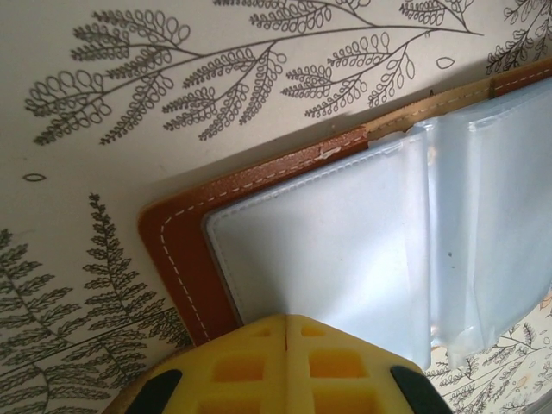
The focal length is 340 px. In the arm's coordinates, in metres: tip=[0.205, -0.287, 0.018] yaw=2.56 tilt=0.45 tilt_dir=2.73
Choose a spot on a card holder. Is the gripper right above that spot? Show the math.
Card holder: at (410, 245)
Where the gripper would land: (275, 316)
Offset right in the picture: about 0.044 m
Offset up in the picture: about 0.016 m
Picture right, in the arm's axes = (cos(yaw), sin(yaw)) = (cos(2.56), sin(2.56)) = (-0.836, 0.549)
Picture up, in the arm's axes = (-sin(yaw), cos(yaw)) = (-0.549, -0.836)
Move = offset right * picture right + offset up * picture up = 0.044 * (-0.836, 0.549) + 0.016 * (-0.549, -0.836) = (-0.046, 0.011) m
New position = tip + move = (0.205, -0.287) + (-0.046, 0.011) = (0.159, -0.276) m
Length of the move = sqrt((-0.046)^2 + 0.011^2) = 0.047 m
Lined up (within 0.02 m)? 0.047 >= 0.02, so no
